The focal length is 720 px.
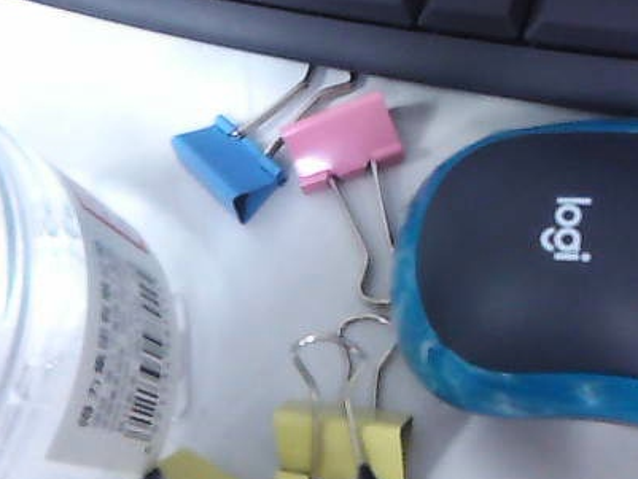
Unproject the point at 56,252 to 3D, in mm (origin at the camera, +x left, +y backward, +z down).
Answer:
(43, -120, 2)

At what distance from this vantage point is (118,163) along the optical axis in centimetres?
19.1

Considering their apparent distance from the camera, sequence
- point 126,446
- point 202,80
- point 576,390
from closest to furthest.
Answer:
point 576,390, point 126,446, point 202,80

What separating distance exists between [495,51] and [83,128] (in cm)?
11.3

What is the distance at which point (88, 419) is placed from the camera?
12.2 cm

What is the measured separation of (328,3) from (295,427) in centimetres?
9.6

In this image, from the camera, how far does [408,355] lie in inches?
5.22

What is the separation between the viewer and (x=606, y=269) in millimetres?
112

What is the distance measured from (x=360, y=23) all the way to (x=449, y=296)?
0.075m

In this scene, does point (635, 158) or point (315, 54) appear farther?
point (315, 54)

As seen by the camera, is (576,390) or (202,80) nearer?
(576,390)

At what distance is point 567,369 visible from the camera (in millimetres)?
115

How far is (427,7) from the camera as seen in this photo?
0.520 ft

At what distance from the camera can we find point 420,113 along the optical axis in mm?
172

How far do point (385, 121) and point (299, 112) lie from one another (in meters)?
0.025

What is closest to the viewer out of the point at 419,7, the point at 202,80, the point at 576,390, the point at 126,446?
the point at 576,390

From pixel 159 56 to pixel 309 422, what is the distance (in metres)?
0.113

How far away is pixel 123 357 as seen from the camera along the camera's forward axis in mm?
131

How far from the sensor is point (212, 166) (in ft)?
0.561

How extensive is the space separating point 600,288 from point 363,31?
84mm

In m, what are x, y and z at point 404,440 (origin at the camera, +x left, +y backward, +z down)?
(-0.016, -0.141, 0.038)

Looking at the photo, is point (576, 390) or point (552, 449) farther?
point (552, 449)

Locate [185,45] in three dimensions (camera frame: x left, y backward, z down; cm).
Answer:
(3.7, -20.0, -5.4)
